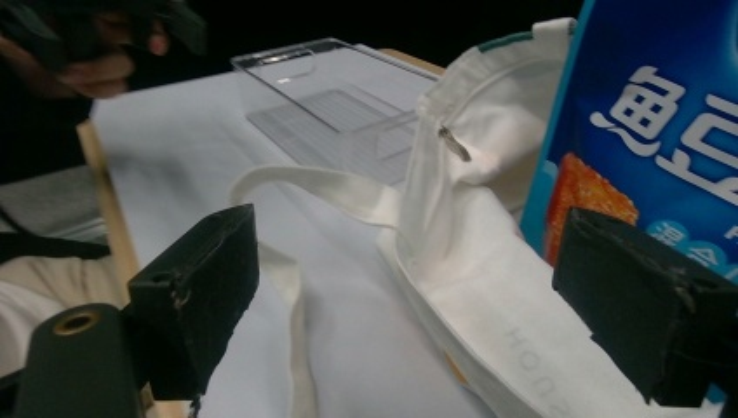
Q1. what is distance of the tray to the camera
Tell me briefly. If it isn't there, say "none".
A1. Its depth is about 543 millimetres.

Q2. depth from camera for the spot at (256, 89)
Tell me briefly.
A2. It's roughly 443 millimetres from the lens.

